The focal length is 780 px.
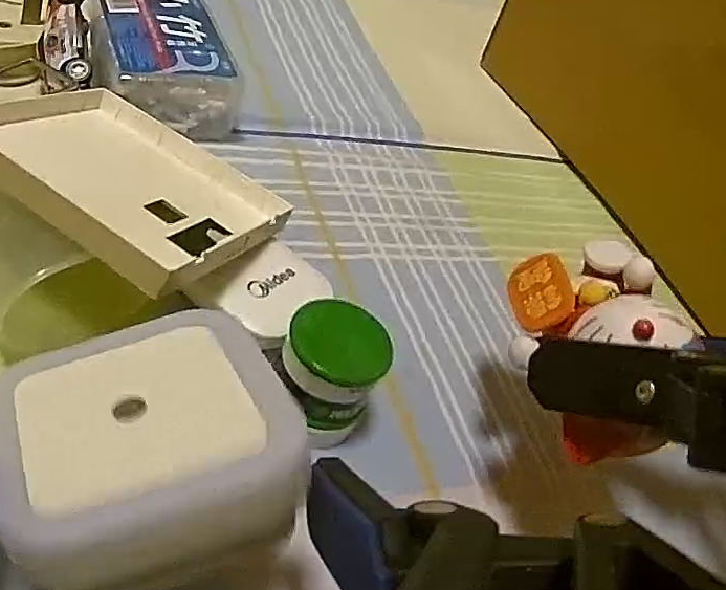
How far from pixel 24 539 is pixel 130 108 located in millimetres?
192

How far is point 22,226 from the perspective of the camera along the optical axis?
8.02 inches

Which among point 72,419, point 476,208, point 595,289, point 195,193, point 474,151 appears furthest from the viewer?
point 474,151

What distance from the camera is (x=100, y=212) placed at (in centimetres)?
21.0

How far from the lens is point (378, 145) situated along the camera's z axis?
0.36 meters

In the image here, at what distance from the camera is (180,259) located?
20.2cm

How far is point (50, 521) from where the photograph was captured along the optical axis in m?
0.12

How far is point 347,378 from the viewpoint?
20.8 centimetres

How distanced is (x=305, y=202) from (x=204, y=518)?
0.631 ft

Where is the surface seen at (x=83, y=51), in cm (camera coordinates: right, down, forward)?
(-10.4, -9.4, 27.4)

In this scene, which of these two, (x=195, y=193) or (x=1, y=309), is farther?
(x=195, y=193)

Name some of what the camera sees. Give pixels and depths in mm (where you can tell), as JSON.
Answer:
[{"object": "clear cup", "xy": [16, 255]}, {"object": "green-capped bottle", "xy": [338, 351], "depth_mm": 212}, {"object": "white square box", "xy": [141, 444], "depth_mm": 135}, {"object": "toy", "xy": [609, 329], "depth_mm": 201}]

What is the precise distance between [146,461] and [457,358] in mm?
162

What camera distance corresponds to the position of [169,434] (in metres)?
0.14

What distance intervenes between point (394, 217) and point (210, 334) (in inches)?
6.76

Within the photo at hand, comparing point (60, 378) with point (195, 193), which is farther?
point (195, 193)

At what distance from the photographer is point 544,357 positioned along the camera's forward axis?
0.660 ft

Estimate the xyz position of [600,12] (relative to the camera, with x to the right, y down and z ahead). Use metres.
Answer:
(0.129, -0.140, 0.372)
